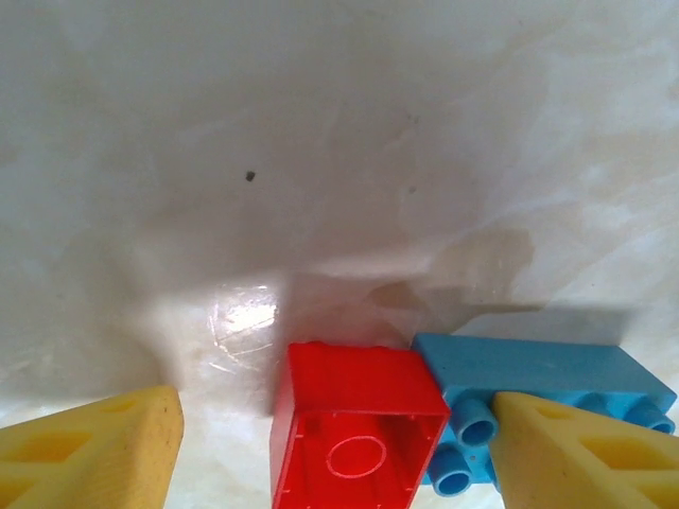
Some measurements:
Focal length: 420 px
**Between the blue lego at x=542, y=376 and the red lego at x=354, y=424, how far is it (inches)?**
In the real scene, the red lego at x=354, y=424 and the blue lego at x=542, y=376 are separated by 1.9 inches, point to point.

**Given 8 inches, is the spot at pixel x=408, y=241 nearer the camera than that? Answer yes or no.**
Yes

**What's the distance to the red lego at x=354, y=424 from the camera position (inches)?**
The red lego at x=354, y=424 sits 3.4 inches from the camera.

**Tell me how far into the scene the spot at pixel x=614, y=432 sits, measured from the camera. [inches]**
Measured from the camera, the spot at pixel x=614, y=432 is 2.8 inches away.

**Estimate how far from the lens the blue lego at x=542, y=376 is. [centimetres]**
From where the picture was taken, the blue lego at x=542, y=376 is about 9.8 centimetres away.

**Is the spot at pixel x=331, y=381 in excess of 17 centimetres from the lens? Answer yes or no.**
No

